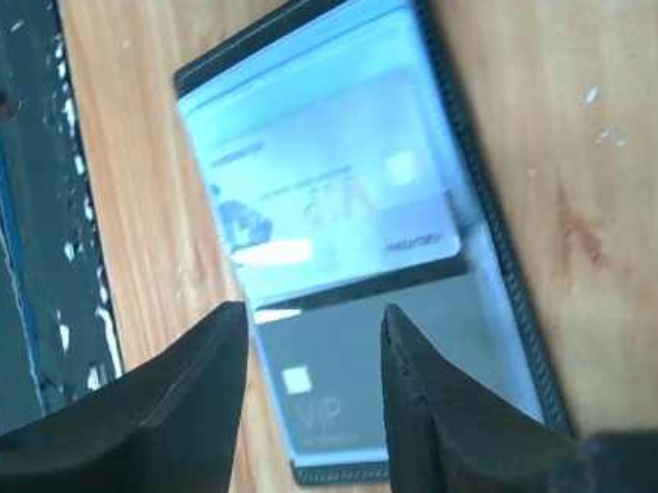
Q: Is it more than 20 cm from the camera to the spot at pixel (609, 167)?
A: No
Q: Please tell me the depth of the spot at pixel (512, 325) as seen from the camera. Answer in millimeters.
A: 186 mm
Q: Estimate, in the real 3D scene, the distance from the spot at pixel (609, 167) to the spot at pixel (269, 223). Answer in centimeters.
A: 10.8 cm
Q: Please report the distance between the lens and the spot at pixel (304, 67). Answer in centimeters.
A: 20.5 cm
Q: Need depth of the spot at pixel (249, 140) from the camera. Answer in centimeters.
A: 22.3 cm
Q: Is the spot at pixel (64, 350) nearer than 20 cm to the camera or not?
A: No
